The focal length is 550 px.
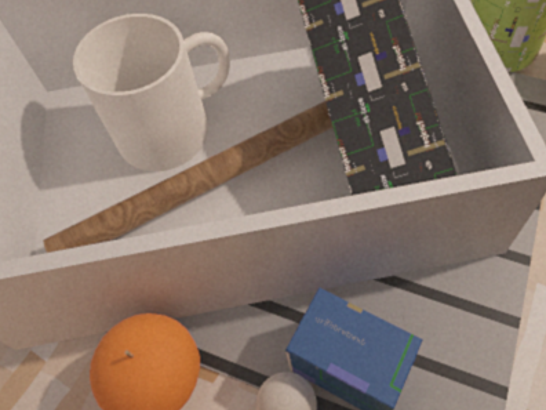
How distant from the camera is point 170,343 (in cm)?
36.1

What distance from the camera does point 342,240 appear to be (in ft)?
1.175

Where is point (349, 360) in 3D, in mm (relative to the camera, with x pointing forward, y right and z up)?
(345, 47, -95)

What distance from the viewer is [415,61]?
0.373m

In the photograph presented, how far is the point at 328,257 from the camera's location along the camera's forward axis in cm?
37.8

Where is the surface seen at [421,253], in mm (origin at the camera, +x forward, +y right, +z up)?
(400, 108, -35)

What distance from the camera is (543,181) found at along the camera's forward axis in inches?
13.08

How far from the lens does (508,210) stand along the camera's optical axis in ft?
1.184

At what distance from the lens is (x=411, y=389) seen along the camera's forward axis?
390mm

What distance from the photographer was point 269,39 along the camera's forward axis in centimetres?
53.0

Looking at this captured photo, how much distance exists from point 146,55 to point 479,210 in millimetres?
303

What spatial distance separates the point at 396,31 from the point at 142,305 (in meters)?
0.262

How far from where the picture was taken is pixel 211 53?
53.4 centimetres

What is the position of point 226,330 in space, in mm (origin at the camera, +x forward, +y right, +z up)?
(421, -34, -93)
